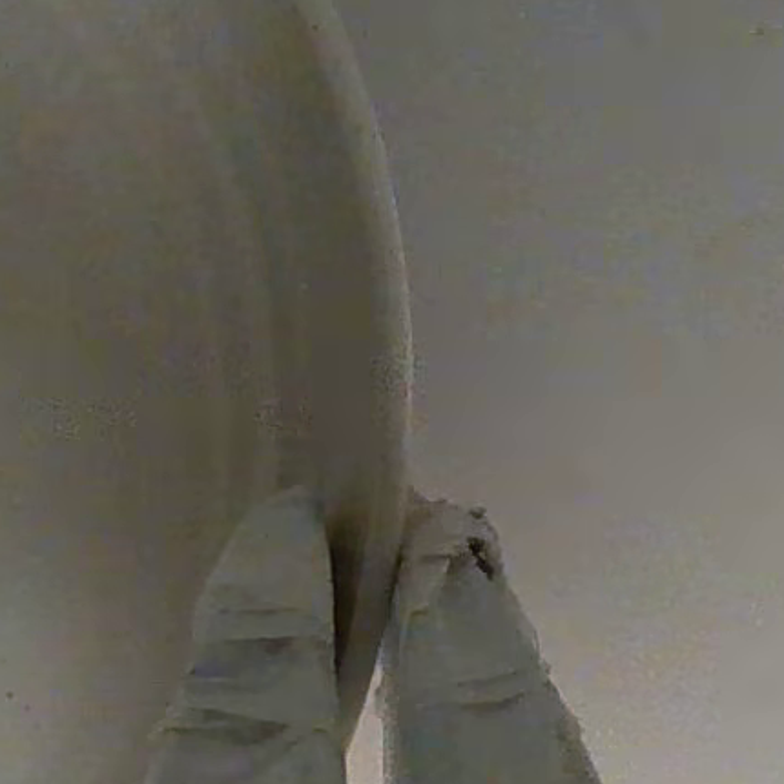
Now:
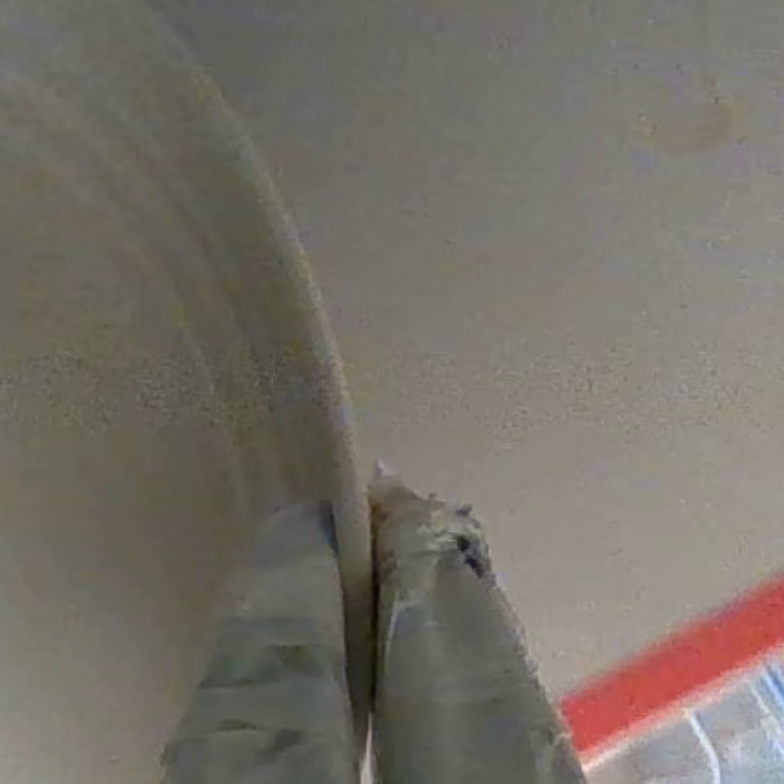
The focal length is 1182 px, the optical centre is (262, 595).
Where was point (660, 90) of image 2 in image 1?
out of view
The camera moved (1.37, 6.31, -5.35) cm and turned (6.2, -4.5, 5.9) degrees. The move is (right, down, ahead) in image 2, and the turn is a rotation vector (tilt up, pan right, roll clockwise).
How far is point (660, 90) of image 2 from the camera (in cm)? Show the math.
Match in image 1: out of view, so can't triangulate
Depth by eye: about 18.9 cm
